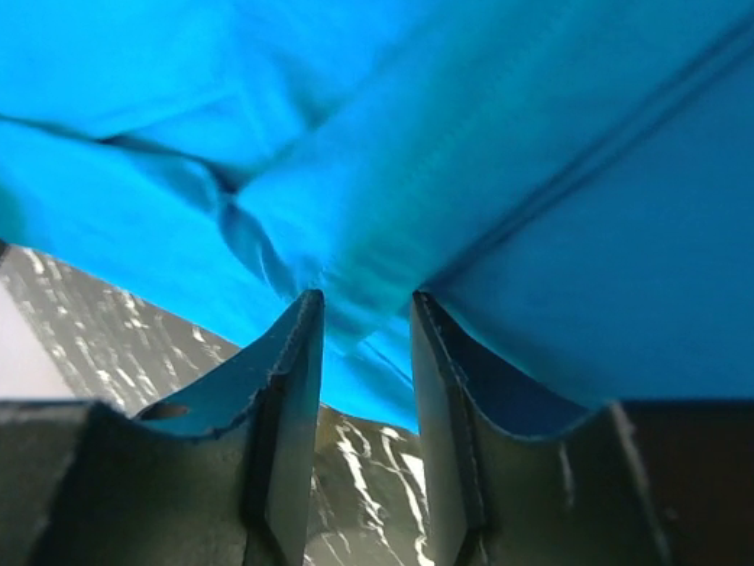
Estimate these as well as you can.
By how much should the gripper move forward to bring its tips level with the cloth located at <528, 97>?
0.9cm
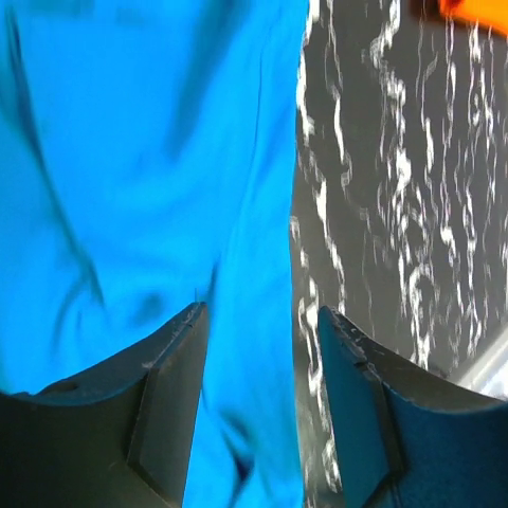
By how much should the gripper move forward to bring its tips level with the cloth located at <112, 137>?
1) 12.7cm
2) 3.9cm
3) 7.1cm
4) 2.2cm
1
